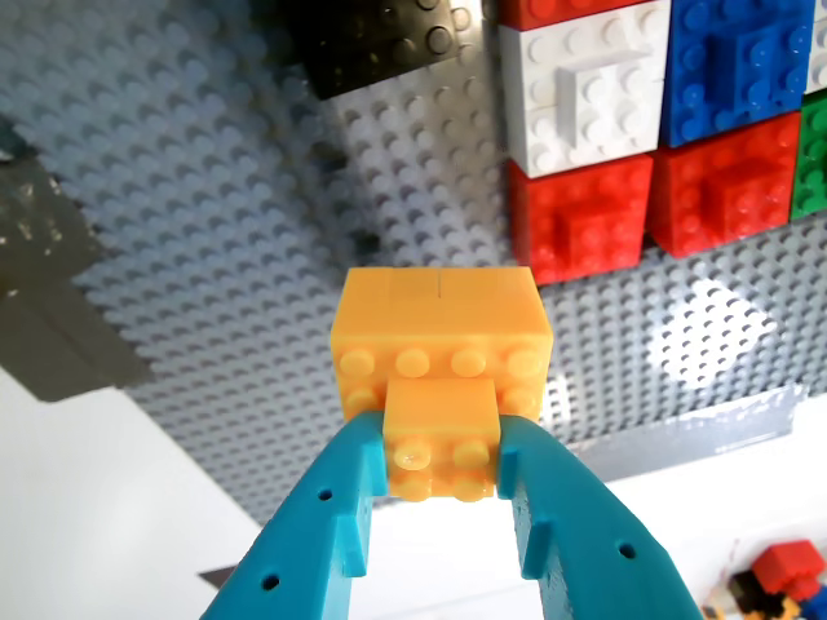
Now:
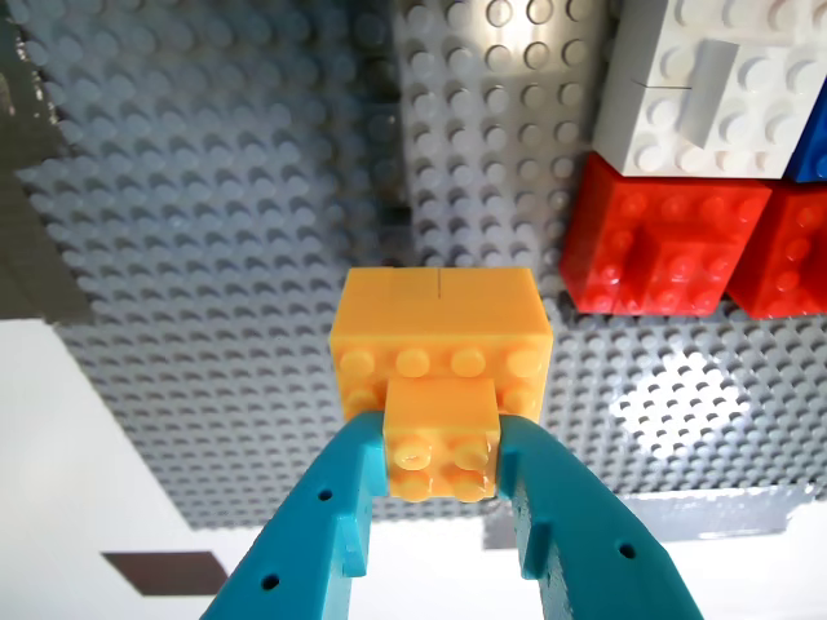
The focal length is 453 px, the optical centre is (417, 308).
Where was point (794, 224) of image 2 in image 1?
[681, 178]
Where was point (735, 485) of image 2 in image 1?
[729, 398]
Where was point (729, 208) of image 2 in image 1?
[622, 181]
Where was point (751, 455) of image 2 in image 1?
[733, 369]
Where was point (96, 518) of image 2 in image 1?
[189, 544]
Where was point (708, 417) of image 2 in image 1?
[683, 345]
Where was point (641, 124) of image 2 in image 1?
[530, 139]
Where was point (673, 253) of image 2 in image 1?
[581, 228]
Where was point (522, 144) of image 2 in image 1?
[455, 164]
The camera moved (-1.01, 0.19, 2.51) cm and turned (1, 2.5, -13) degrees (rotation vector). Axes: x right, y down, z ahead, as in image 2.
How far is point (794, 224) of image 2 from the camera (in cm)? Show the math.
Same point in image 1: (681, 178)
Lens distortion: small
Corrected for the turn = (681, 178) rotated by (-1, -2.5, 13) degrees = (675, 248)
Disparity in x = 675 − 794 = -119 px
Pixels from centre = 675 − 417 = 258 px
Depth = (focal length × move right − pixels from centre × move ahead) / disparity = (453 × (-1.01) − 258 × 2.51) / (-119) = (-457.53 − 647.58) / (-119) = -1105.11 / (-119) = 9.3 cm
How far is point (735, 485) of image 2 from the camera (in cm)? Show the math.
Same point in image 1: (729, 398)
Lens distortion: small
Corrected for the turn = (729, 398) rotated by (-1, -2.5, 13) degrees = (674, 468)
Disparity in x = 674 − 735 = -61 px
Pixels from centre = 674 − 417 = 257 px
Depth = (focal length × move right − pixels from centre × move ahead) / disparity = (453 × (-1.01) − 257 × 2.51) / (-61) = (-457.53 − 645.07) / (-61) = -1102.6 / (-61) = 18.1 cm
